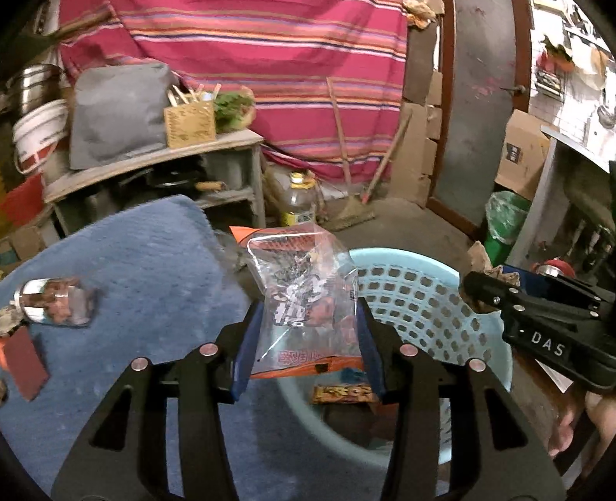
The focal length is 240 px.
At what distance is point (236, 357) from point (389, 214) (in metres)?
1.471

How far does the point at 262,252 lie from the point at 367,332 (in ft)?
0.231

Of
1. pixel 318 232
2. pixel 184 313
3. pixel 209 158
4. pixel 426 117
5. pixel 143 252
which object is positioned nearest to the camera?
pixel 318 232

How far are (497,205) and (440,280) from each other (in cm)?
74.3

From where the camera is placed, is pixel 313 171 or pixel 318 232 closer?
pixel 318 232

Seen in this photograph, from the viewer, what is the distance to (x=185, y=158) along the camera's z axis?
746 millimetres

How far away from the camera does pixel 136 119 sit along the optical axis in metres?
0.514

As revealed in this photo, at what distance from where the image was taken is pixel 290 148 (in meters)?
1.147

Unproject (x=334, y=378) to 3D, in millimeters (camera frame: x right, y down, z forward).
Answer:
(45, 221, 372)

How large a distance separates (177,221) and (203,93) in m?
0.511

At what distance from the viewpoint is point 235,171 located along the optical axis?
0.736m

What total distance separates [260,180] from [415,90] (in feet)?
4.047

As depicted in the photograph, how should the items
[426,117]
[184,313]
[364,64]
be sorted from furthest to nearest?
[426,117] > [364,64] > [184,313]

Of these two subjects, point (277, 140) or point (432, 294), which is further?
point (277, 140)

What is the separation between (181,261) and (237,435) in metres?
0.212

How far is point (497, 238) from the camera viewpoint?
73.5cm

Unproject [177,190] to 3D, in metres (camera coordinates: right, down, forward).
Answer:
(-0.416, -0.188, 0.665)

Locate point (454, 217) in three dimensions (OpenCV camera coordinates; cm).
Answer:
(94.2, -20.8, 133.3)

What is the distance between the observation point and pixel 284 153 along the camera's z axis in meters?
1.148

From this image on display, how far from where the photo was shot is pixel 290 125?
42.53 inches

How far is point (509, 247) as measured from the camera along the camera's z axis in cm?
72.0

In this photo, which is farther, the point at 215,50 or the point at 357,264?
the point at 215,50

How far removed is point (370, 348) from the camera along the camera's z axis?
0.273 ft
